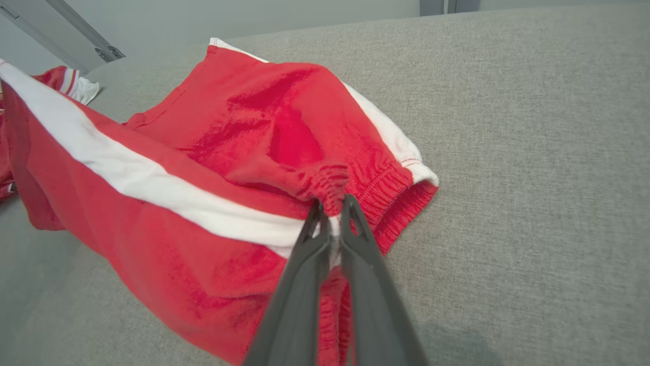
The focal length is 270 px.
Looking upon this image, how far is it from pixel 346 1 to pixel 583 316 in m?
0.620

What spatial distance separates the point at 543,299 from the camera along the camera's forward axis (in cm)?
12.5

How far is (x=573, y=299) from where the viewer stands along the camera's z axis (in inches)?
4.80

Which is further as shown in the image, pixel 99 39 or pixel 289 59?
pixel 99 39

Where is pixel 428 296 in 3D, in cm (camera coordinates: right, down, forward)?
(5.4, 5.9, 13.9)

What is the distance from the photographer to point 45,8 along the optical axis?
2.322 feet

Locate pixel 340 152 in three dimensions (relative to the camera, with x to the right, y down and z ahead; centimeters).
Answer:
(1.0, -1.9, 16.6)

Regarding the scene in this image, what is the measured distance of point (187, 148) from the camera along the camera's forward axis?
210mm

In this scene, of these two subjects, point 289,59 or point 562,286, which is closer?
point 562,286

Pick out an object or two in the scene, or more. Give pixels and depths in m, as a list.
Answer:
- gathered elastic waistband (379, 187): 0.145 m

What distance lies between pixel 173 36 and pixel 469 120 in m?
0.871

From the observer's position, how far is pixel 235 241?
12.9 cm

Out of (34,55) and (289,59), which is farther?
(34,55)

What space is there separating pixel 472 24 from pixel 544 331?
24.6cm

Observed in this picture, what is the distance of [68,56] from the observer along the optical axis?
2.499 ft

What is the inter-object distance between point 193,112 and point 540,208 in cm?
26.9

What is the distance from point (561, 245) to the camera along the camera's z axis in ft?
0.436

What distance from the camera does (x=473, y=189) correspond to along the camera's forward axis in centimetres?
15.7
